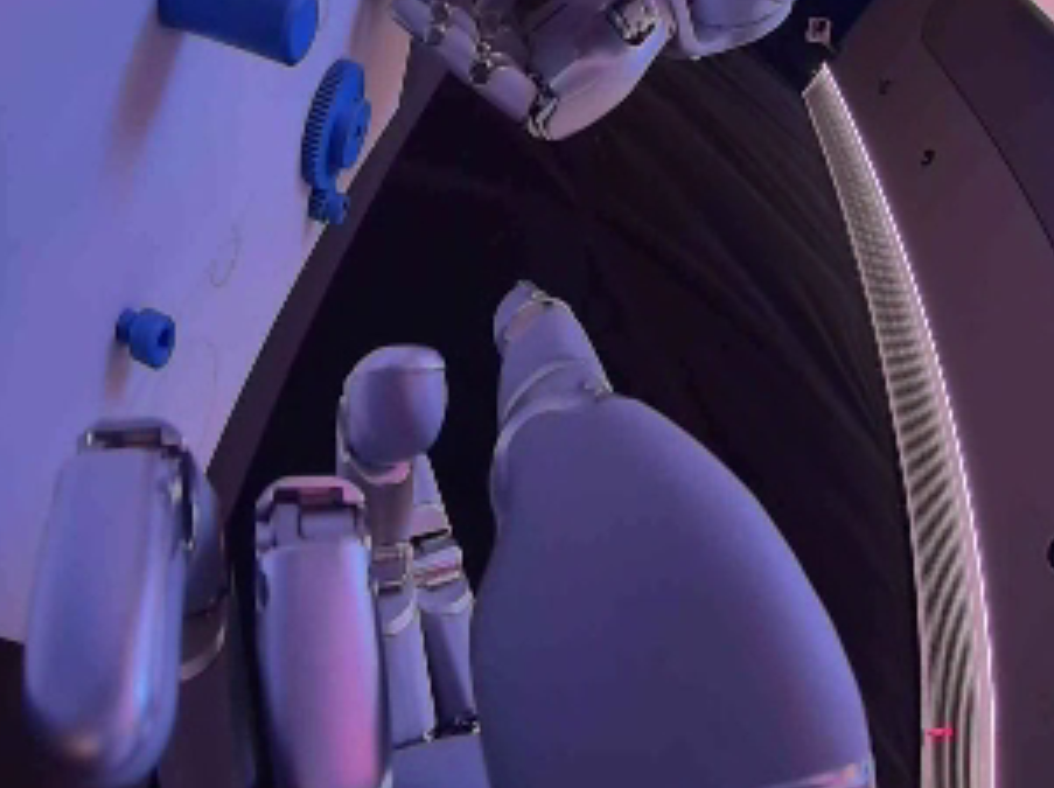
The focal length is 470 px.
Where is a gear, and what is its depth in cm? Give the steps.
Pixel: (330, 134)
Edge pixels: (318, 218), (349, 60)
Size in pixels = sqrt((349 - 318)^2 + (218 - 60)^2) = 161 px
Physical size ≈ 7.6 cm
Depth = focal length * physical size / size in pixels = 470 * 7.6 / 161 = 22.2 cm
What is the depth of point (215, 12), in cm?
7.6
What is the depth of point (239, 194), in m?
0.167
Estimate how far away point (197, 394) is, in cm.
18.7
